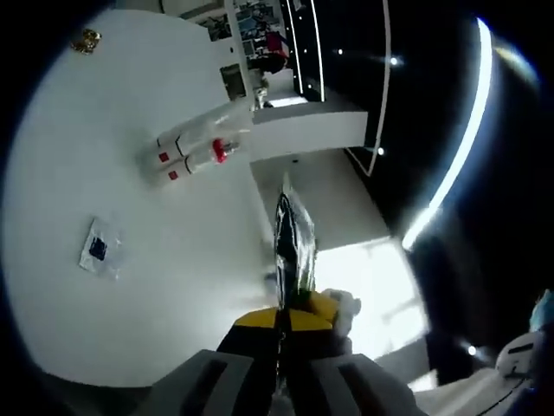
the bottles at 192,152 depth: 0.7 feet
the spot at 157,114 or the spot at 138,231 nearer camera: the spot at 138,231
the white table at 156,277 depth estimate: 0.7 feet
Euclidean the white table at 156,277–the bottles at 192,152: 0.6 feet
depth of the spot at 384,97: 6.0 feet
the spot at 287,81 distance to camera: 15.6 feet
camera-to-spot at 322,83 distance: 11.9 feet
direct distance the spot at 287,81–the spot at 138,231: 21.9 feet
